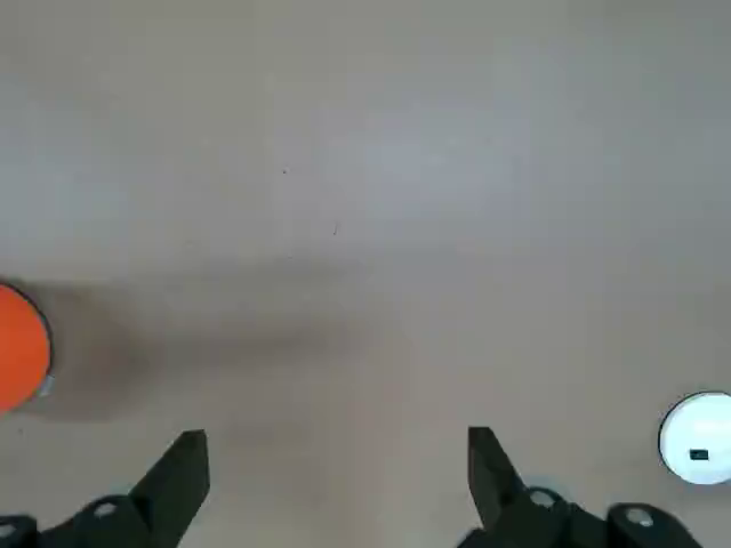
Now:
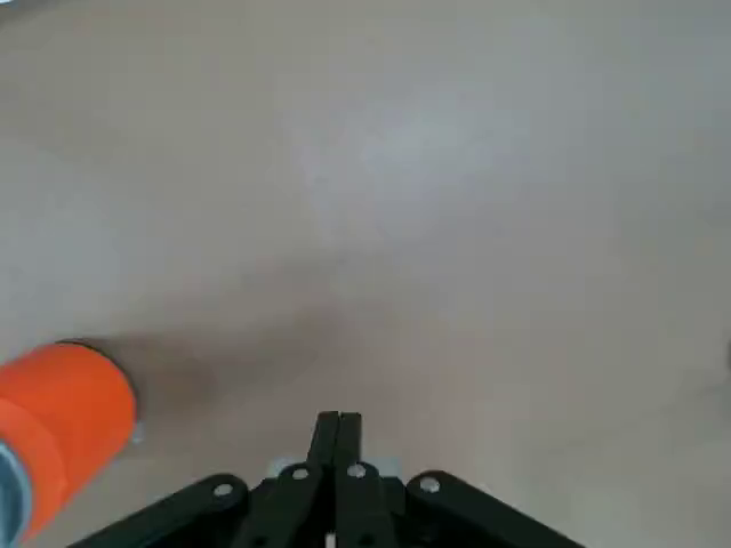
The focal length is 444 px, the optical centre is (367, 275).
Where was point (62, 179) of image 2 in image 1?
[25, 115]
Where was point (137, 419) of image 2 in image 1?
[49, 373]
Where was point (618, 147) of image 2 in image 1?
[587, 208]
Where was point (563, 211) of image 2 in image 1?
[521, 258]
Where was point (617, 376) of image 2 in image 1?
[542, 433]
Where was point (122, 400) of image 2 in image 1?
[36, 351]
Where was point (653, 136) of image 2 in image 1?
[624, 204]
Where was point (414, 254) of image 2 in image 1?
[364, 268]
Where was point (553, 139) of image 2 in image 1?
[525, 185]
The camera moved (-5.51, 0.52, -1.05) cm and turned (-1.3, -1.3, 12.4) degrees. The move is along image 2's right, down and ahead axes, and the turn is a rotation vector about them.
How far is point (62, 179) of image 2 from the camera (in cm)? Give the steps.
Same point in image 1: (25, 115)
Lens distortion: small
Corrected for the turn = (25, 115) rotated by (1.3, 1.3, -12.4) degrees = (12, 182)
Shift in x = 12 - 62 = -50 px
Pixels from centre = 12 - 367 = -355 px
Depth = (focal length * move right - pixels from centre * move ahead) / shift = (444 * (-5.51) - (-355) * (-1.05)) / (-50) = (-2446.44 - 372.75) / (-50) = -2819.19 / (-50) = 56.4 cm
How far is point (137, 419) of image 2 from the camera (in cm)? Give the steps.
Same point in image 1: (49, 373)
Lens distortion: small
Corrected for the turn = (49, 373) rotated by (1.3, 1.3, -12.4) degrees = (92, 425)
Shift in x = 92 - 137 = -45 px
Pixels from centre = 92 - 367 = -275 px
Depth = (focal length * move right - pixels from centre * move ahead) / shift = (444 * (-5.51) - (-275) * (-1.05)) / (-45) = (-2446.44 - 288.75) / (-45) = -2735.19 / (-45) = 60.8 cm
